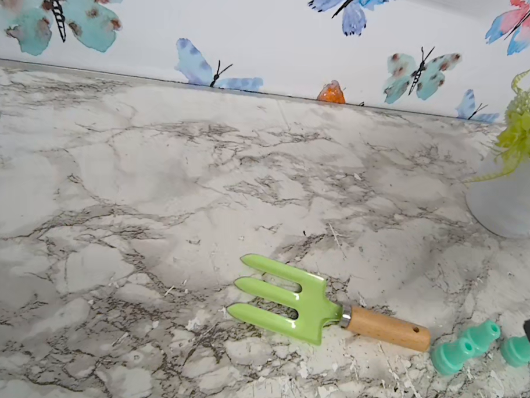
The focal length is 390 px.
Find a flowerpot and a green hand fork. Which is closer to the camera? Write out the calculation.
Flowerpot: at (521, 202), depth ≈ 50.3 cm
Green hand fork: at (308, 301), depth ≈ 37.1 cm
Compare the depths: 37.1 < 50.3
Closer: green hand fork
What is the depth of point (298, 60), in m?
0.580
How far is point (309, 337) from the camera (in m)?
0.350
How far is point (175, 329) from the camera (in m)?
0.320
